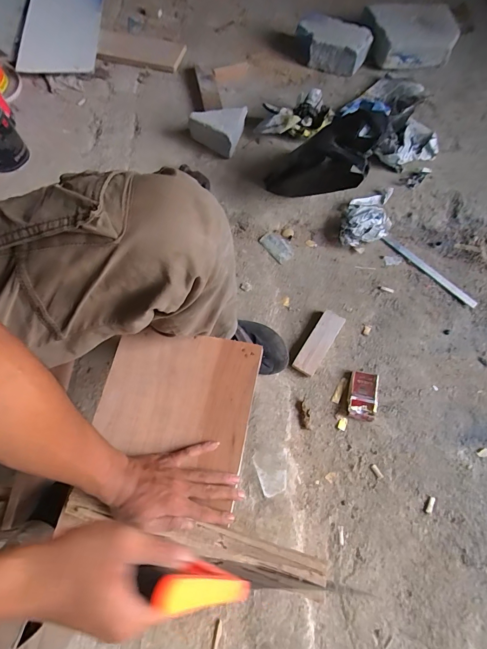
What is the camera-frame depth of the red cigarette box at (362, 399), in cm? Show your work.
Edge pixels: (366, 372), (359, 419)
Physical span across the line of sight: about 9.9 cm
Apparent span = sqrt((366 - 359)^2 + (419 - 372)^2) = 48 px
Focal length: about 350 px
Distance from the camera = focal length * physical span / apparent span = 350 * 9.9 / 48 = 72.2 cm
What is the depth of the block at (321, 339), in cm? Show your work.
Edge pixels: (336, 314), (300, 373)
Physical span across the line of sight: about 15.2 cm
Apparent span = sqrt((336 - 300)^2 + (373 - 314)^2) = 69 px
Distance from the camera = focal length * physical span / apparent span = 350 * 15.2 / 69 = 77.1 cm
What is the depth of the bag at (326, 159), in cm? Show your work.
Edge pixels: (278, 196), (383, 112)
Physical span across the line of sight: about 30.8 cm
Apparent span = sqrt((383 - 278)^2 + (196 - 112)^2) = 134 px
Distance from the camera = focal length * physical span / apparent span = 350 * 30.8 / 134 = 80.4 cm
